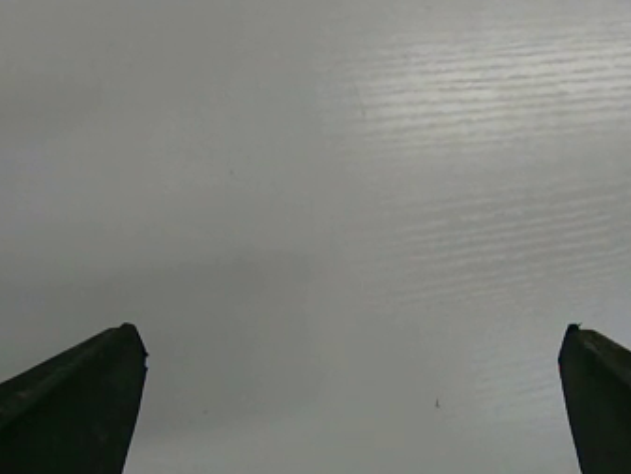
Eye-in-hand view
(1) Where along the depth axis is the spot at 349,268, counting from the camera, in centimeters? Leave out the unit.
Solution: 31
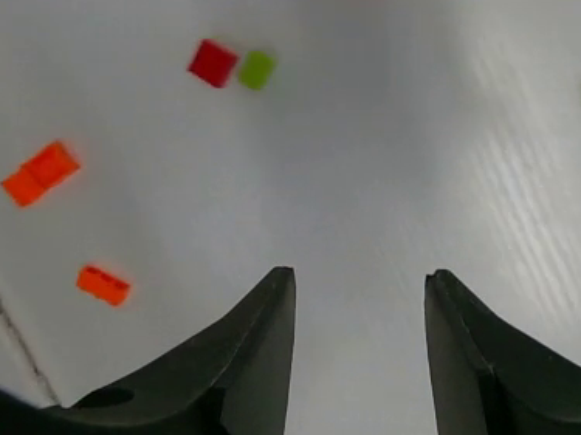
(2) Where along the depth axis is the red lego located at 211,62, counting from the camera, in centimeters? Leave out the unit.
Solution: 27
